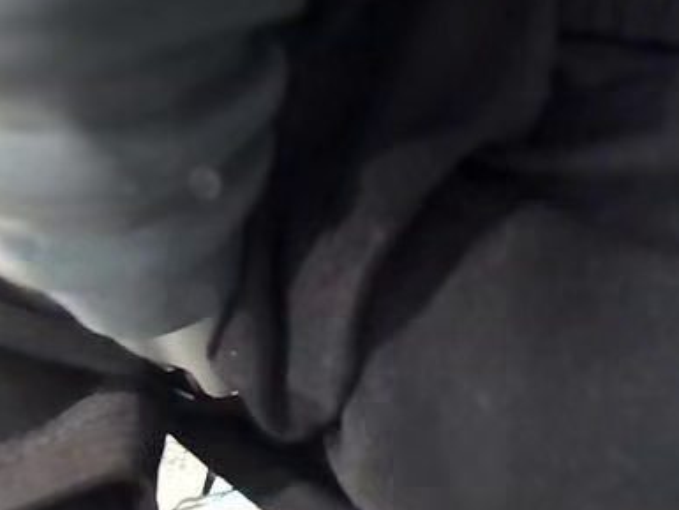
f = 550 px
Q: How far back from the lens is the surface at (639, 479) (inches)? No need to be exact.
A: Approximately 3 inches.
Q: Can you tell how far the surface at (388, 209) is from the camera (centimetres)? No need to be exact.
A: Approximately 8 centimetres.
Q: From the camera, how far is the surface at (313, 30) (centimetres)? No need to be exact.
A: Approximately 7 centimetres.
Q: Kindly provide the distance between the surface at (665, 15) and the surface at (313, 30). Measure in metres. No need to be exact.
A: Approximately 0.05 metres.
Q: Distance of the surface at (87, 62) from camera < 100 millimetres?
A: Yes.
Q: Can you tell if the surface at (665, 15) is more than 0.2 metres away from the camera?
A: No.
